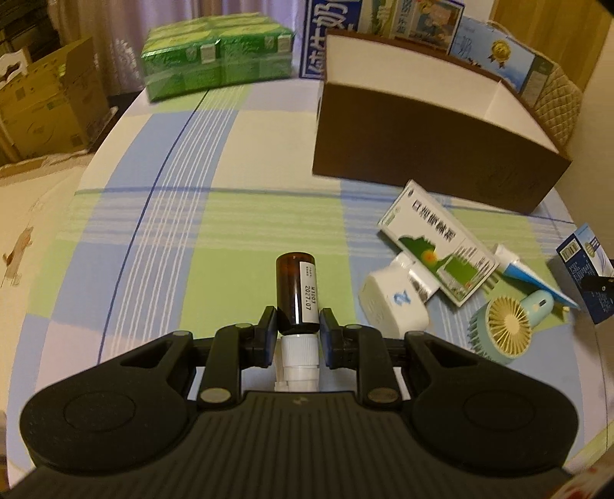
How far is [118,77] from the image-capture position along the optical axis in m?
1.205

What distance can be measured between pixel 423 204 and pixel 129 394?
25.7 centimetres

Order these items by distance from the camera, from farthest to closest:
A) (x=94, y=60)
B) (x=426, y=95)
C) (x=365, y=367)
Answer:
(x=94, y=60)
(x=426, y=95)
(x=365, y=367)

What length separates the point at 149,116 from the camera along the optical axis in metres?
0.386

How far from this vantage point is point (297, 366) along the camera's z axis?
13.6cm

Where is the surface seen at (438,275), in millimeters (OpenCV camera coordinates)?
(126, 28, 237)

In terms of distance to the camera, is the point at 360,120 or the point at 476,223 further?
the point at 476,223

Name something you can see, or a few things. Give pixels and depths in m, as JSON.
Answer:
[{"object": "white tube", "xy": [526, 269], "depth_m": 0.239}, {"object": "white plug adapter", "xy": [392, 303], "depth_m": 0.193}, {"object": "brown box", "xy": [430, 154], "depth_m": 0.280}, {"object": "small turquoise fan", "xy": [507, 326], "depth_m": 0.197}, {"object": "small amber bottle", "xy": [296, 292], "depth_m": 0.149}, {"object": "green-and-white medicine box", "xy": [438, 246], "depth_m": 0.237}]

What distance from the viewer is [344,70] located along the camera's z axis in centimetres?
42.5

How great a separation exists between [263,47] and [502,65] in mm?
454

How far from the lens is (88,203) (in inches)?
11.12

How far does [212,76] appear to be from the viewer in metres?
0.413

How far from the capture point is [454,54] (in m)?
0.460

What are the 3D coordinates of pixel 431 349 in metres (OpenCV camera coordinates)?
(0.044, 0.035, 0.085)

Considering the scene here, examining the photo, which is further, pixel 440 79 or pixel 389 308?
pixel 440 79

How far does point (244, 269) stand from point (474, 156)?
27.7 centimetres

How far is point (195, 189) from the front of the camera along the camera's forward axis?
306mm

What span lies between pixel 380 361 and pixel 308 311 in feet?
0.231
